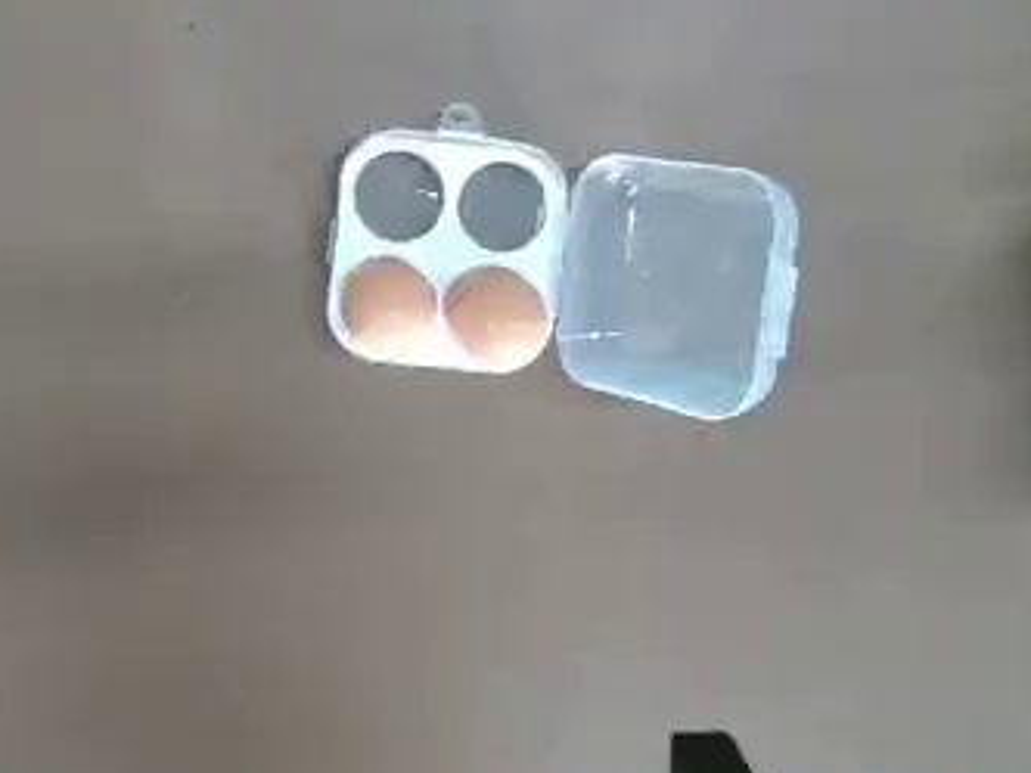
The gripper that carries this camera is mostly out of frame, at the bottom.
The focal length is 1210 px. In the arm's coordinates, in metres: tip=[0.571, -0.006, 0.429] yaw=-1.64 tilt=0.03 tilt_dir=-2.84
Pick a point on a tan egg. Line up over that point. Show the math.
Tan egg: at (495, 308)
Spot straight below the gripper: (365, 322)
Error right in the image ~ 0.058 m
Error up in the image ~ 0.005 m
Image right, in the arm's axes = (cos(yaw), sin(yaw)) = (cos(-1.64), sin(-1.64)) = (-0.069, -0.998)
Image up, in the arm's axes = (-sin(yaw), cos(yaw)) = (0.998, -0.069)
Move = error right * image right + error up * image up = 0.058 * (-0.069, -0.998) + 0.005 * (0.998, -0.069) = (0.001, -0.058) m
New position = tip + move = (0.571, -0.006) + (0.001, -0.058) = (0.572, -0.064) m
Distance to move = sqrt(0.001**2 + (-0.058)**2) = 0.058 m
Lined up before moving (within 0.02 m)? 0.058 >= 0.02, so no
